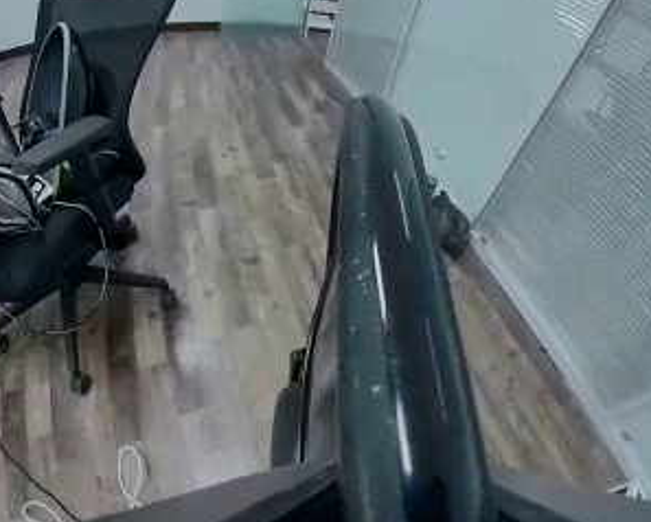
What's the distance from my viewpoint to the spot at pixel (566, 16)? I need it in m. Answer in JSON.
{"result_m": 0.912}
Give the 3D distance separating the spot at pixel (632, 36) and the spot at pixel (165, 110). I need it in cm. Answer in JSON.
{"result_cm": 235.0}
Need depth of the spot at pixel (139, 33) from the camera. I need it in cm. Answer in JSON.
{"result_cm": 81.5}
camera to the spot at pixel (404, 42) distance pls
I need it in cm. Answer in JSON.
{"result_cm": 184.5}
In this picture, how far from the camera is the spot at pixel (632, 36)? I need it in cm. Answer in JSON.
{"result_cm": 71.2}
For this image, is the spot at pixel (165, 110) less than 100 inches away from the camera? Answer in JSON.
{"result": true}
